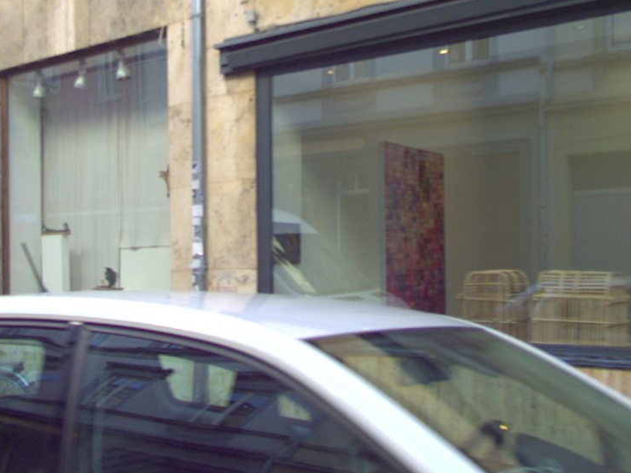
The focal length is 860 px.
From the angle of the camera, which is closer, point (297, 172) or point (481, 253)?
point (297, 172)

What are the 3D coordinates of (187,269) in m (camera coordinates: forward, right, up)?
(7.10, -1.08, -0.27)

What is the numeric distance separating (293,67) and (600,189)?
534cm

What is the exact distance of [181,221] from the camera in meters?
8.03

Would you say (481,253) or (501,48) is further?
(481,253)

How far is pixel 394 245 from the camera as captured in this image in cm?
880

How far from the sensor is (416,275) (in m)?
9.20

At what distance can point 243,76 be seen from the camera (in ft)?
22.3

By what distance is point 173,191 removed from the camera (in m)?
8.19

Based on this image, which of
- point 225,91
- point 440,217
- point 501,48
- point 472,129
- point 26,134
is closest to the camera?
point 501,48

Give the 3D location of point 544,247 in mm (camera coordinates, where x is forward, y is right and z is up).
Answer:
(11001, 2716, -137)

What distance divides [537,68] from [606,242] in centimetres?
222

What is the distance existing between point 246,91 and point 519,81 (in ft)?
17.7

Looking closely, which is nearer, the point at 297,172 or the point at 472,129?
the point at 297,172

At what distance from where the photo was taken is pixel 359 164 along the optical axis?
8.42 metres

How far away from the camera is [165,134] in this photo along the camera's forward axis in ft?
27.2

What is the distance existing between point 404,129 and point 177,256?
2733 millimetres

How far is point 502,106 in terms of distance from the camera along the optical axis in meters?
11.3

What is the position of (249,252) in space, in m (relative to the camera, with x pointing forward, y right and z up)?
(6.76, -0.54, -0.12)

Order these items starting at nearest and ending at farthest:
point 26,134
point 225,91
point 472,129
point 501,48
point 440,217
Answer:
1. point 501,48
2. point 225,91
3. point 26,134
4. point 440,217
5. point 472,129

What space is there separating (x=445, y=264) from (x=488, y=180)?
1.76 metres

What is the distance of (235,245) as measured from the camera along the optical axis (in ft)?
22.4

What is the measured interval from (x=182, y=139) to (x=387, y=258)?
2.34 metres
